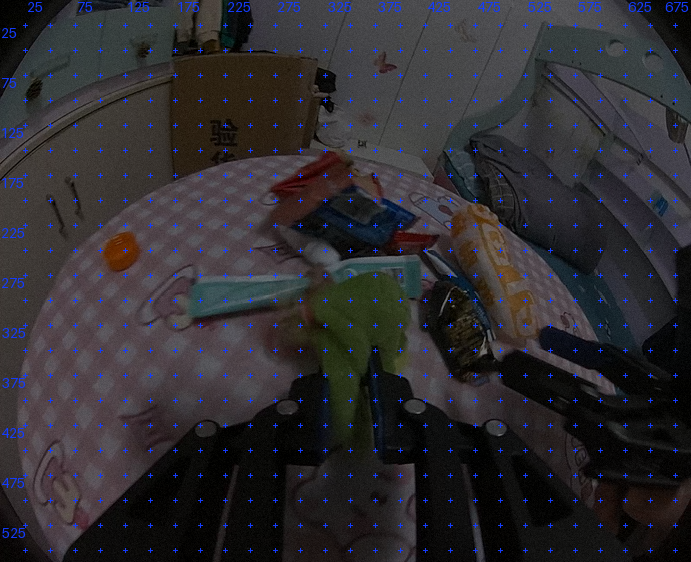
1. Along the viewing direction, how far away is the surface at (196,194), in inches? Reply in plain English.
That's 8.3in.
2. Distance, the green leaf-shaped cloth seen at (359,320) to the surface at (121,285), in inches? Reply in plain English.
I'd say 6.3in.
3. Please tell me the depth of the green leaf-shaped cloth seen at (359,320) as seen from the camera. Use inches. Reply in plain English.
4.4in.
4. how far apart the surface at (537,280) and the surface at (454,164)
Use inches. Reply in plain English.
Looks like 50.8in.
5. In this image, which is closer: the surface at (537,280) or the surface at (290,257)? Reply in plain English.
That would be the surface at (290,257).
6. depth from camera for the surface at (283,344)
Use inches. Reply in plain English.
About 5.6in from the camera.
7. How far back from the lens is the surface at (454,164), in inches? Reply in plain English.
It's about 50.8in away.
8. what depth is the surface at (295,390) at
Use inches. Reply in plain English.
That's 3.5in.
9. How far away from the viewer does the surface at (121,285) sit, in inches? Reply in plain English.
Roughly 5.2in from the viewpoint.
